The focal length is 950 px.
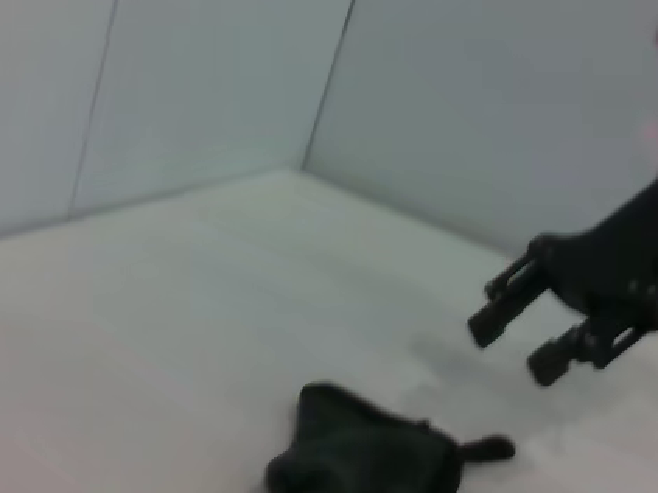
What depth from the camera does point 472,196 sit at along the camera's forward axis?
98.5cm

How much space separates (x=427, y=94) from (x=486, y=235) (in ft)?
0.52

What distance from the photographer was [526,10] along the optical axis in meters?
0.93

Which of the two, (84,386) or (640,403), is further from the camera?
(640,403)

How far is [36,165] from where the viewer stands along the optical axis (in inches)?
25.26

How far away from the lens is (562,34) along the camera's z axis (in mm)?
918

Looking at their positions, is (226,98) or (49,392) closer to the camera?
(49,392)

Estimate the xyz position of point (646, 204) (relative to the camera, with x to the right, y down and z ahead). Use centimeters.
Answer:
(17.1, -2.3, 52.6)

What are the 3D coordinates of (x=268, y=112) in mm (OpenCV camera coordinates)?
(-60, -132, 926)

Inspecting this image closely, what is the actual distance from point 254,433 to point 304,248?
1.028 feet

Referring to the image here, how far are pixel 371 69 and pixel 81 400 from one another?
60.3 centimetres

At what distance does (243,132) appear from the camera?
89.7 cm

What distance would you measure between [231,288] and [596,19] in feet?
1.51

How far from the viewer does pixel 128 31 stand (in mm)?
668

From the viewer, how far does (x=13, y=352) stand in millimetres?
509

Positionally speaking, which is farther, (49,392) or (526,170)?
(526,170)

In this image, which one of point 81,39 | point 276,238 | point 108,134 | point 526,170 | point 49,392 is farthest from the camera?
point 526,170

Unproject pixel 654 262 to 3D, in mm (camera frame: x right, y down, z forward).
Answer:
(170, 8, 512)

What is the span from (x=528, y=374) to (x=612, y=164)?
314 millimetres

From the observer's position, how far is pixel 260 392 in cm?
55.1

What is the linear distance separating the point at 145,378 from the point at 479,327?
0.620 feet

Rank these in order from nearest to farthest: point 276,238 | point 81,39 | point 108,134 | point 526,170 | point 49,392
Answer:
point 49,392 → point 81,39 → point 108,134 → point 276,238 → point 526,170

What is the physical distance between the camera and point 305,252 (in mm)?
793
